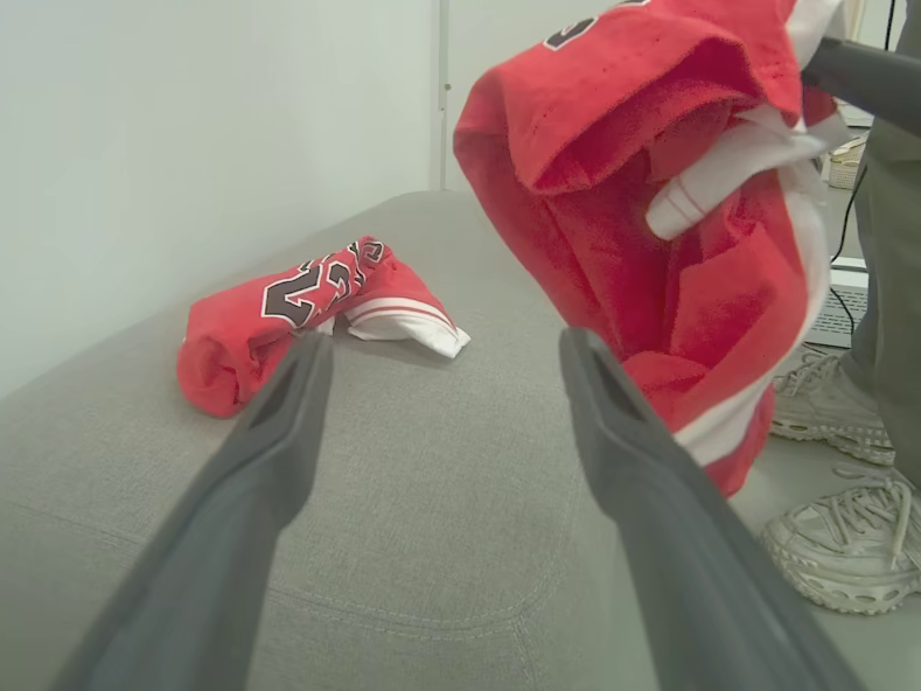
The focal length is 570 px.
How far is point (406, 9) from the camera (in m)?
1.389
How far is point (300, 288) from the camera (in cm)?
46.0
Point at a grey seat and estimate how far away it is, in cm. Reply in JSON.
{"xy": [447, 576], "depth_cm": 33.7}
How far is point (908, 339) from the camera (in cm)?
57.5
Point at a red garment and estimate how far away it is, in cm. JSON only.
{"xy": [354, 284], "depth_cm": 51.5}
